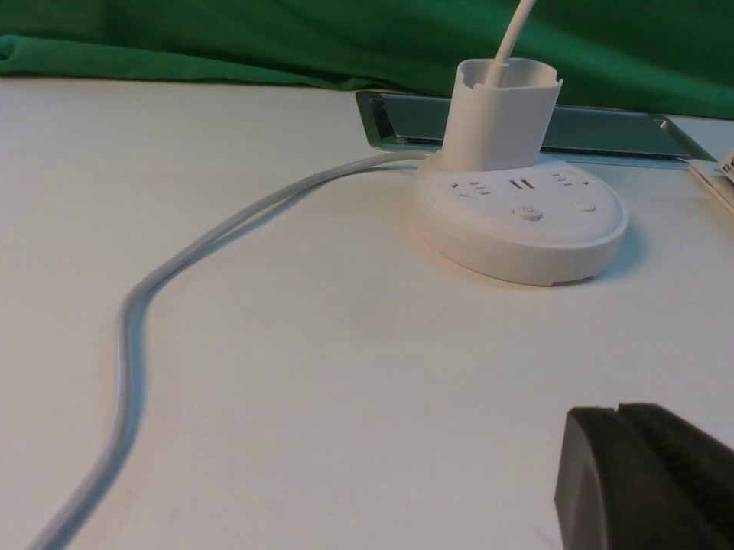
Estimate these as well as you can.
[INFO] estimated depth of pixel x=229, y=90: 0.59 meters
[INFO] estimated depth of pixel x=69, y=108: 0.52 meters
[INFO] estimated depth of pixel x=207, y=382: 0.31 meters
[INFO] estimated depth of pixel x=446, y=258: 0.41 meters
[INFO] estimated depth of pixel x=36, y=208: 0.41 meters
